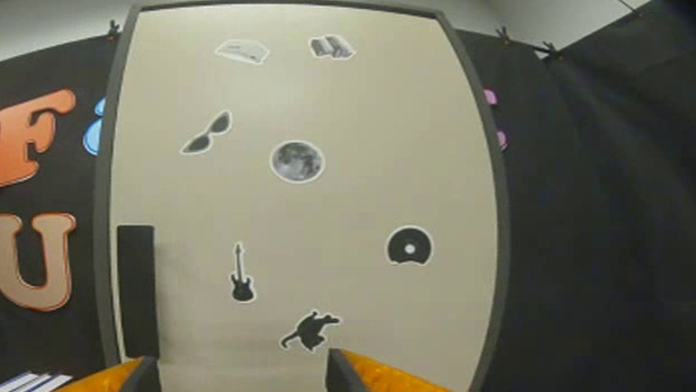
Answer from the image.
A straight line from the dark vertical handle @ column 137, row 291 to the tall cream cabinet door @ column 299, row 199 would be 15.9cm long.
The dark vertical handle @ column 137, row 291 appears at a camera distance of 24.9cm.
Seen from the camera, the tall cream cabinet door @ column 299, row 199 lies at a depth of 30.3cm.
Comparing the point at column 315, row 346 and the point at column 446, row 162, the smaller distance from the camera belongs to the point at column 315, row 346.
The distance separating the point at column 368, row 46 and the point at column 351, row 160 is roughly 13.9cm.
